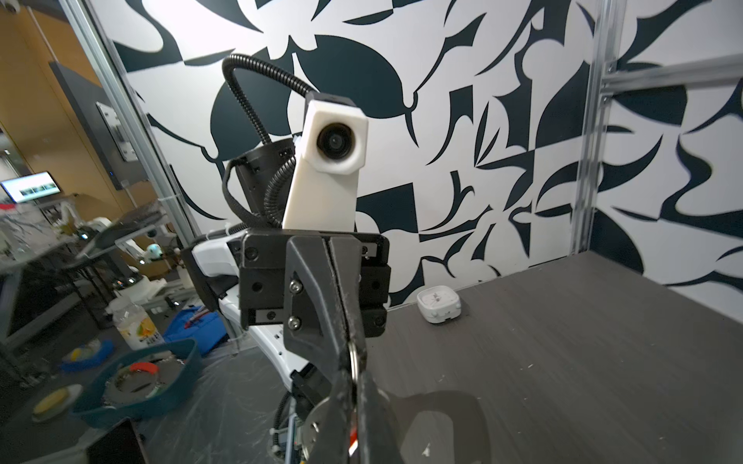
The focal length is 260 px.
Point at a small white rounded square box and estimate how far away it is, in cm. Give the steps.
Position in the image: (439, 305)
Edges: (420, 310), (458, 297)
Size in the image = √((458 - 420)² + (310 - 297)²) = 40 px
Actual size ≈ 9.5 cm
Distance from the camera = focal length · actual size / size in the image = 260 · 9.5 / 40 = 61.8 cm
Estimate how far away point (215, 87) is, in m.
0.53
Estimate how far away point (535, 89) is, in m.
0.62
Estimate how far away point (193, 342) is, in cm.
65.5
